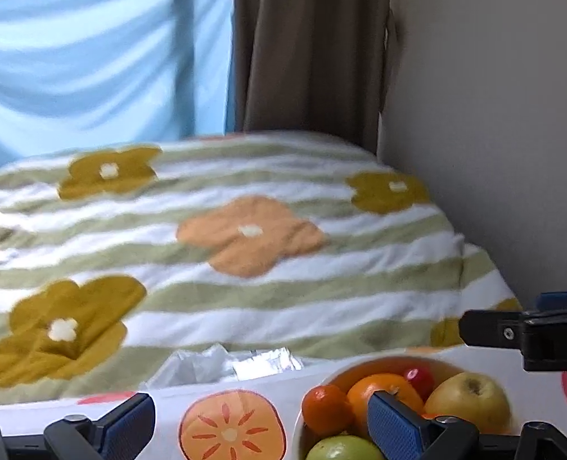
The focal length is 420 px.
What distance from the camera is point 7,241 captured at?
797 mm

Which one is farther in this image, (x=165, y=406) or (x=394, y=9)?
(x=394, y=9)

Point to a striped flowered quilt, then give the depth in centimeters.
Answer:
[212,251], 78.6 centimeters

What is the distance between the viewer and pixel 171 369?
44.3 cm

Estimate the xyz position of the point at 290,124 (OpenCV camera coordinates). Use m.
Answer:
(0.027, -0.373, 1.454)

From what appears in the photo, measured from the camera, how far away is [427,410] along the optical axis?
0.28 metres

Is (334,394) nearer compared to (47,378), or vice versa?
(334,394)

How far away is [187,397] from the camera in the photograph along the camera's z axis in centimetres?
32.1

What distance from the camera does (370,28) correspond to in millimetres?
1291

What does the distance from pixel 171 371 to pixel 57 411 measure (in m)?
0.16

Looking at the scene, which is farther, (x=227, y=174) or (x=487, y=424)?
(x=227, y=174)

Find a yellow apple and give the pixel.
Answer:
(471,401)

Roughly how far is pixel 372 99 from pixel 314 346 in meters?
1.06

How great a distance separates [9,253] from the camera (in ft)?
2.52

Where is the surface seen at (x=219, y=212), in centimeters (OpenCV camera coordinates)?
(-13.9, -4.0, 90.8)

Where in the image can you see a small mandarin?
(325, 410)

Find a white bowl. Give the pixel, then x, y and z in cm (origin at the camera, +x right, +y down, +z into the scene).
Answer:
(301,449), at (1.3, 14.6, 25.3)

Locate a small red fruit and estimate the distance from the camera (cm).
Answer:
(419, 379), 31.3 cm

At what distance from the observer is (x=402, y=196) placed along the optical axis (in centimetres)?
100.4

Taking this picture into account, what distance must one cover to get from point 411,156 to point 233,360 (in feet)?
3.32

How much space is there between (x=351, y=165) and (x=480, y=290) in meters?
0.58

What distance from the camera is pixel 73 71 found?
1.25m
